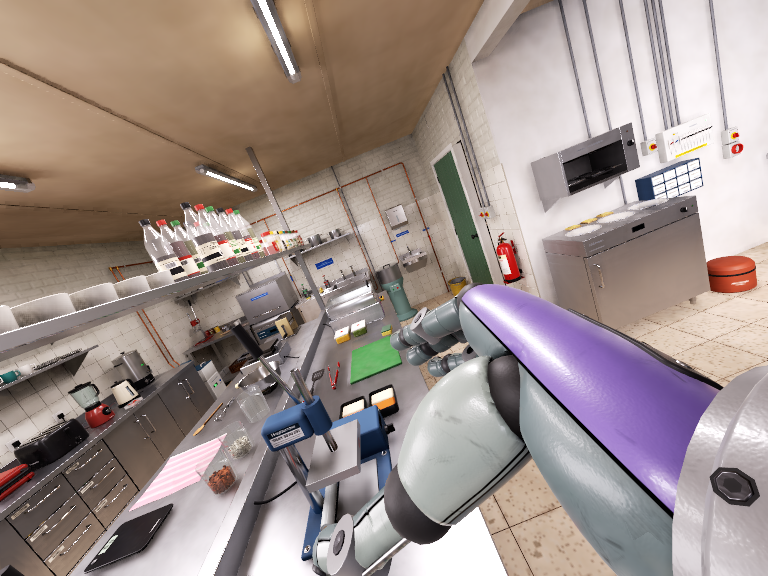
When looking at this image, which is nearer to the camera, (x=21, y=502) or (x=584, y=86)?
(x=21, y=502)

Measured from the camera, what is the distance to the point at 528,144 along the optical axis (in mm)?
2531

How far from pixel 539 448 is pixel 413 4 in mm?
2354

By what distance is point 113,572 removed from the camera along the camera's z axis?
933 mm

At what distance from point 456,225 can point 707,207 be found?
2.393 m

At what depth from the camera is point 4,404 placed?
2.334 meters

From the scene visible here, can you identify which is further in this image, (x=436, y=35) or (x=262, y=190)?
(x=262, y=190)

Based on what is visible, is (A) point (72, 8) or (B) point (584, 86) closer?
(A) point (72, 8)

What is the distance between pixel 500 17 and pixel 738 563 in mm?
2630

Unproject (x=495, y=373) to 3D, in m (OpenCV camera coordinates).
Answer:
(0.029, 0.023, 0.078)

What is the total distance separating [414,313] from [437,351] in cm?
459.9

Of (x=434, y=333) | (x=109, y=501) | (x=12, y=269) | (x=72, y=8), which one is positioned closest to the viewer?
(x=434, y=333)

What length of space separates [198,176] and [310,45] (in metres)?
1.891

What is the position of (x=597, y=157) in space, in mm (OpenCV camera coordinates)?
(1799, -1100, 2494)

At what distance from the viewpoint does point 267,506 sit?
944 mm

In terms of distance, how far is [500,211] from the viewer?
9.452 feet

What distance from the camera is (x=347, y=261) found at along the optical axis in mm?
4991

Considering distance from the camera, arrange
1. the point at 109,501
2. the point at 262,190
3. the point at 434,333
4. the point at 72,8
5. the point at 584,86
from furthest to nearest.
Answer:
the point at 262,190, the point at 584,86, the point at 109,501, the point at 72,8, the point at 434,333

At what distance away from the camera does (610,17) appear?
2389 millimetres

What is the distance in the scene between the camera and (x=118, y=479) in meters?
2.319

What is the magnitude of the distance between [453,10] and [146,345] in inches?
186.56

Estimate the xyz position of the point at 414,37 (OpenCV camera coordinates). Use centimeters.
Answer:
(21.1, -173.6, 205.1)

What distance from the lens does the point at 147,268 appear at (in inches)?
171.98
